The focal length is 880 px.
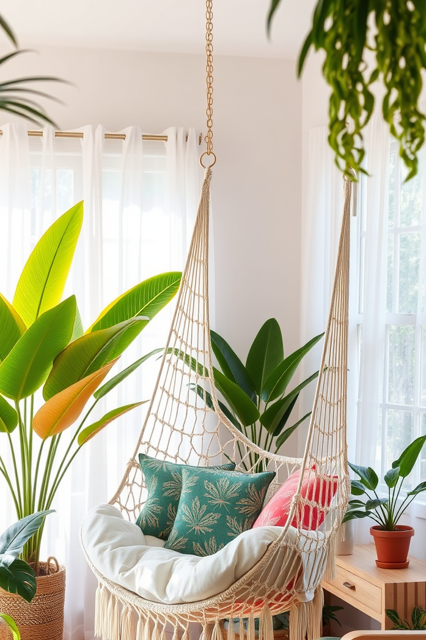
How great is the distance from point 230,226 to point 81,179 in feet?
2.58

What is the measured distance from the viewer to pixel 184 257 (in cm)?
431

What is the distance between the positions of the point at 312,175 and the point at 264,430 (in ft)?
4.21

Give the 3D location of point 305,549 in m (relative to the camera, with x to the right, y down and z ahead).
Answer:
(0.28, 0.68, 2.61)

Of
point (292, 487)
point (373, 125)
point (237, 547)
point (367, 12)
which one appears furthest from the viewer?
point (373, 125)

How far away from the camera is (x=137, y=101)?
14.3 ft

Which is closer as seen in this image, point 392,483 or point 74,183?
point 392,483

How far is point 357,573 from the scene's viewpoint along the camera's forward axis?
3.34 m

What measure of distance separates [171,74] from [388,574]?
2594 millimetres

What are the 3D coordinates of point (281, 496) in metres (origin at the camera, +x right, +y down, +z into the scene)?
(0.24, 0.62, 3.08)

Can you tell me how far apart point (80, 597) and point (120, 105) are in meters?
2.38

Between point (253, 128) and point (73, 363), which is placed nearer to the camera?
point (73, 363)

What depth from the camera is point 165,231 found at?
14.1ft

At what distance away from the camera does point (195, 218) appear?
4.37 metres

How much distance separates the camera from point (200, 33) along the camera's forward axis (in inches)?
162

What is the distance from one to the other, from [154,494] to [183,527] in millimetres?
227

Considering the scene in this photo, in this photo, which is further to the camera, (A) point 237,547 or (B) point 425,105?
(B) point 425,105

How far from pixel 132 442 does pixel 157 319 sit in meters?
0.61

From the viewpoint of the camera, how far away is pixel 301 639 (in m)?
2.68

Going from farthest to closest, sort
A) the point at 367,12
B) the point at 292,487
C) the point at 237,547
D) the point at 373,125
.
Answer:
the point at 373,125, the point at 292,487, the point at 237,547, the point at 367,12

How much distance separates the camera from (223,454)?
3953 millimetres

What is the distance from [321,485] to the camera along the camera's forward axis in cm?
289

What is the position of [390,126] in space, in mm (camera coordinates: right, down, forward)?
(167, -182, 841)
